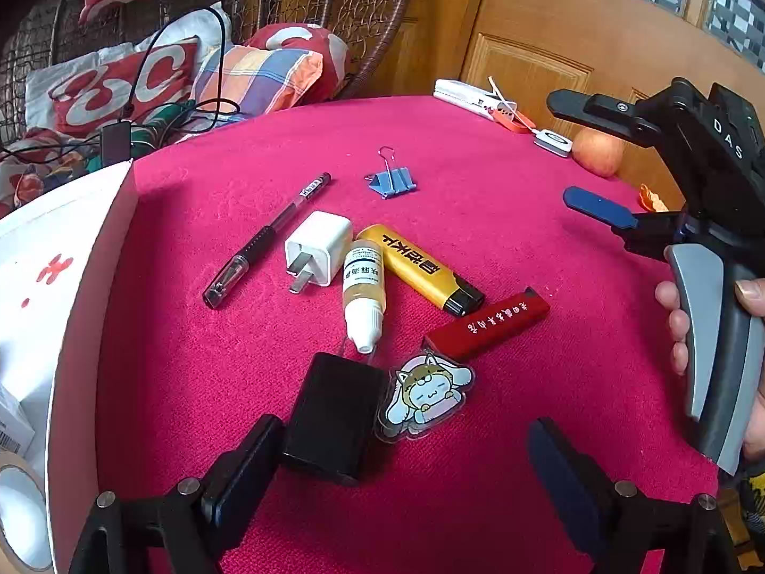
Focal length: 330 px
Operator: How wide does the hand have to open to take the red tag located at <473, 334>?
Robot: 19 millimeters.
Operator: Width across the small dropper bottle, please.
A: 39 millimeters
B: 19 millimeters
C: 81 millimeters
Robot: B
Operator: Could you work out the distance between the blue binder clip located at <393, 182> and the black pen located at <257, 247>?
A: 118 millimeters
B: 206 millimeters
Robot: A
